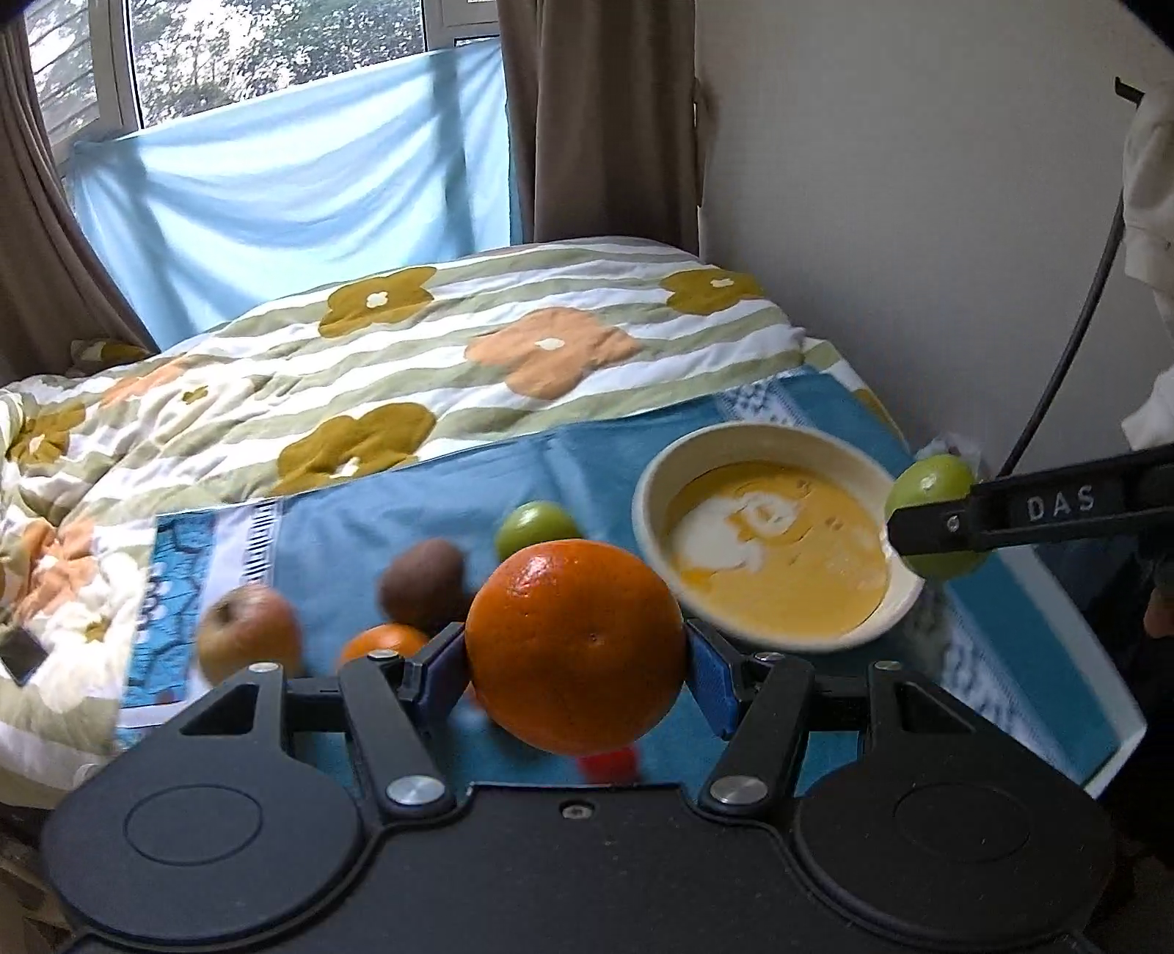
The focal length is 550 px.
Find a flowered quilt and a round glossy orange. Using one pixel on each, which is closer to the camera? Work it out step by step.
Flowered quilt: pixel (328, 385), depth ~ 90.6 cm
Round glossy orange: pixel (572, 630), depth ~ 12.2 cm
Depths: 12.2 < 90.6
Answer: round glossy orange
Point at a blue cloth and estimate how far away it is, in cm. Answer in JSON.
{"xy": [218, 213], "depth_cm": 114.7}
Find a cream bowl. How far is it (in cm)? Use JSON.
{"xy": [739, 442], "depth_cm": 41.5}
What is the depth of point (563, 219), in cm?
140.6
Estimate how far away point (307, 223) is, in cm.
128.5
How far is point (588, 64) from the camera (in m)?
1.067
